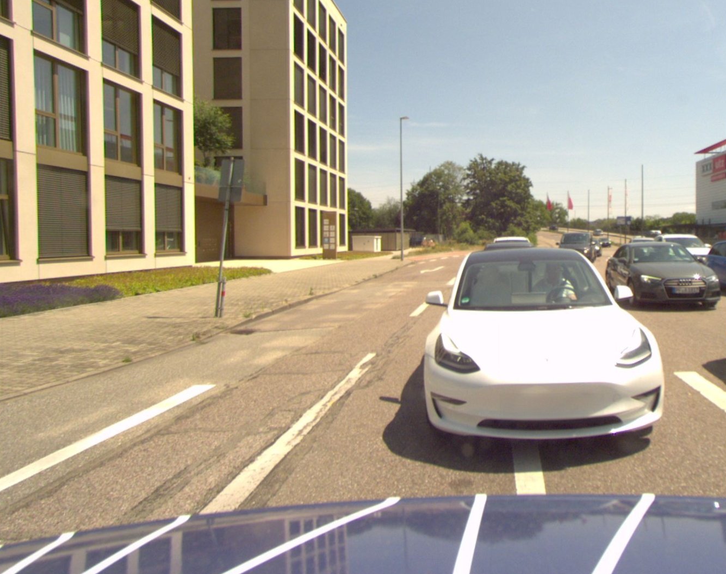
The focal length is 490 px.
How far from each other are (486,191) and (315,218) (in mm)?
40749

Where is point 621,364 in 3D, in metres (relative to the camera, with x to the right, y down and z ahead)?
(1.90, 0.58, 3.33)

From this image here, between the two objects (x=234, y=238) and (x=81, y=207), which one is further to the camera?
(x=234, y=238)

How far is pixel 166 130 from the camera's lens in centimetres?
2541

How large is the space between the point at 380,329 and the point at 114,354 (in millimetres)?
4325

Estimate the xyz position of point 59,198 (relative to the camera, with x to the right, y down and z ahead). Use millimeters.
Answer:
(-9465, -3034, 18987)

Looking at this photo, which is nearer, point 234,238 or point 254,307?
point 254,307

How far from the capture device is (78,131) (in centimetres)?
1983

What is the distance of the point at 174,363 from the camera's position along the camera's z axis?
881cm

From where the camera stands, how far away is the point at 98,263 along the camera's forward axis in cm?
2045

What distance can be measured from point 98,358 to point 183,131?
59.3 ft

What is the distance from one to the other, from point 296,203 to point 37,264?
20.8m

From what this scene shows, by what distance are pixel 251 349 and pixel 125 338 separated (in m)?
2.74

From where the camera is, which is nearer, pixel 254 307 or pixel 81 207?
pixel 254 307

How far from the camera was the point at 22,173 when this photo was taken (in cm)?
1752

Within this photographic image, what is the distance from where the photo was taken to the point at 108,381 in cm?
794

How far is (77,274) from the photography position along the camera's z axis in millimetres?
19672

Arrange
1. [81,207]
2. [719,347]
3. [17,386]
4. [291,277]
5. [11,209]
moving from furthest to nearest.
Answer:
1. [291,277]
2. [81,207]
3. [11,209]
4. [17,386]
5. [719,347]

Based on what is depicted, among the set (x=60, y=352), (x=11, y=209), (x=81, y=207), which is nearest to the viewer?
(x=60, y=352)

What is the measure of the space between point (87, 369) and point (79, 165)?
44.2 ft

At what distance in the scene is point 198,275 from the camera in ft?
67.0

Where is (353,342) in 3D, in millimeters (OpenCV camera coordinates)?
(-26, 933, 8997)

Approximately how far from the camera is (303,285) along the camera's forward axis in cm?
1996
